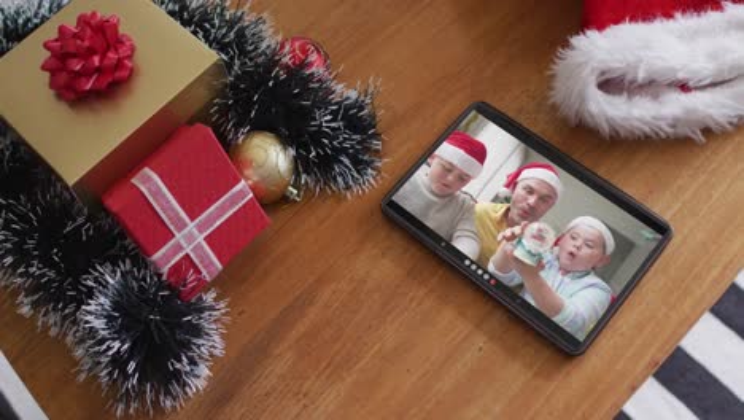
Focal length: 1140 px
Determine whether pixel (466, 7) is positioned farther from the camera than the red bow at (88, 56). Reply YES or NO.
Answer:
YES
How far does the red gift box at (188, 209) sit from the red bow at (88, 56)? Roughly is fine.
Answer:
approximately 16 cm
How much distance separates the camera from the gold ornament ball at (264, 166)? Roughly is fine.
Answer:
approximately 103 cm
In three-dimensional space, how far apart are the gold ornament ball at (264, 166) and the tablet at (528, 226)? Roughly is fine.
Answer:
approximately 25 cm
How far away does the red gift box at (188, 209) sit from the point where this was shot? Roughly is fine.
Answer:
approximately 100 cm
